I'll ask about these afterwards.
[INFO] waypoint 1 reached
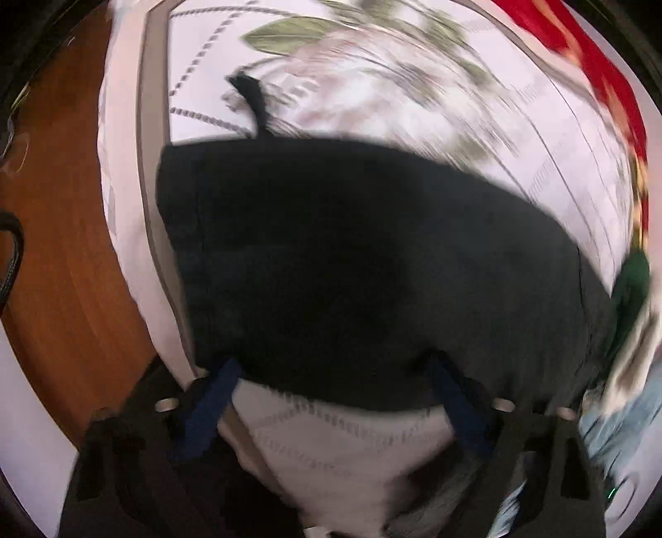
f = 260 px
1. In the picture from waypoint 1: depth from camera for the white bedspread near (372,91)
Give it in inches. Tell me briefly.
The depth is 4.4 in.
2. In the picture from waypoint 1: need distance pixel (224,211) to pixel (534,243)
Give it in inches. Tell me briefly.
Best guess: 7.2 in.
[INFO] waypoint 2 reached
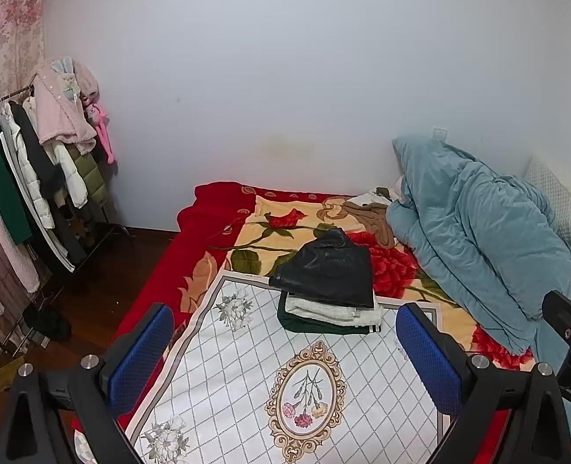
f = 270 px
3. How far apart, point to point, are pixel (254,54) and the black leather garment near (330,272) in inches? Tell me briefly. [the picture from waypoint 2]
My estimate is 41.5 in.
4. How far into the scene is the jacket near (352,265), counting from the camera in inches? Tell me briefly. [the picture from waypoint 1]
Somewhere near 4.3 in.
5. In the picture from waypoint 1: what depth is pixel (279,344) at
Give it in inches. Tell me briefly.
Approximately 4.6 in.
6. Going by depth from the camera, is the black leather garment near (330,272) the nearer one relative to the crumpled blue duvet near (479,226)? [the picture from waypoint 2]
yes
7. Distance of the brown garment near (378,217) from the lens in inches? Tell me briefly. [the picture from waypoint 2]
I'd estimate 50.5 in.
